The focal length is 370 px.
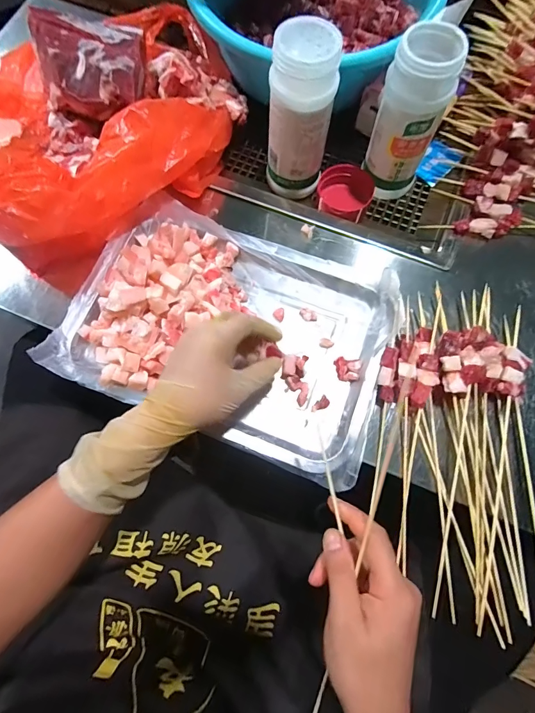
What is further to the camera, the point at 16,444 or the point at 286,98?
the point at 16,444

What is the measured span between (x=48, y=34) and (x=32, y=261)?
22.5cm

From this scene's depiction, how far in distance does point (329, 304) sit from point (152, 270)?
181 millimetres

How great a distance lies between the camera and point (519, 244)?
422mm

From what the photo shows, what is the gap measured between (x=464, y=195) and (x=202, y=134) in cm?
30.3

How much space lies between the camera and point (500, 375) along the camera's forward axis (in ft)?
1.166

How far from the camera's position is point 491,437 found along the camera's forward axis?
1.158 ft

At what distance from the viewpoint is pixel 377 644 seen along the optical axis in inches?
9.05

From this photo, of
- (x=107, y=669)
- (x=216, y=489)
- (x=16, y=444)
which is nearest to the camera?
(x=107, y=669)

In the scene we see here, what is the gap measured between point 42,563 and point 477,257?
49.8 cm

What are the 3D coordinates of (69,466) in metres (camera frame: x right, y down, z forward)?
(-0.144, 0.080, 0.273)

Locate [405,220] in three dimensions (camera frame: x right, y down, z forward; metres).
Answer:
(0.167, -0.165, 0.451)

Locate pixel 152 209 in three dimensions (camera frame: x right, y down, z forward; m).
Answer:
(-0.131, -0.167, 0.424)

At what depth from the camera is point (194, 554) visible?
0.441m

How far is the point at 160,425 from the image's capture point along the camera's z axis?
10.85 inches

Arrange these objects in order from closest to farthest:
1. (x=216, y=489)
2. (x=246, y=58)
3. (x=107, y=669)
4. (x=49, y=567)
(x=49, y=567), (x=107, y=669), (x=246, y=58), (x=216, y=489)

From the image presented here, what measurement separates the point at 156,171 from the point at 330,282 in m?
0.212

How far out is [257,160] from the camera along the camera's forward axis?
18.93 inches

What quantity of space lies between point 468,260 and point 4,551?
19.58 inches

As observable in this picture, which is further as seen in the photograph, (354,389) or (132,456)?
(354,389)

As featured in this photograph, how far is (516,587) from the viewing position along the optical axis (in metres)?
0.326

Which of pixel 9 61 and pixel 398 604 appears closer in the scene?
pixel 398 604

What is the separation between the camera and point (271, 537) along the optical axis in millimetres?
453
